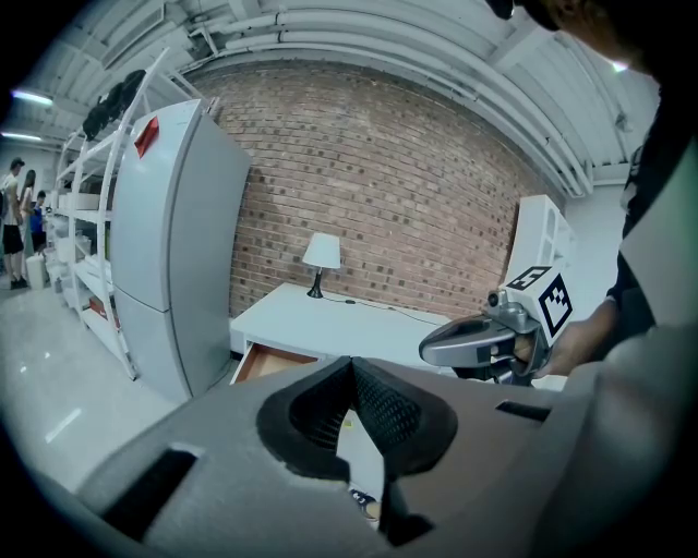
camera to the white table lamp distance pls Depth: 85.8 centimeters.
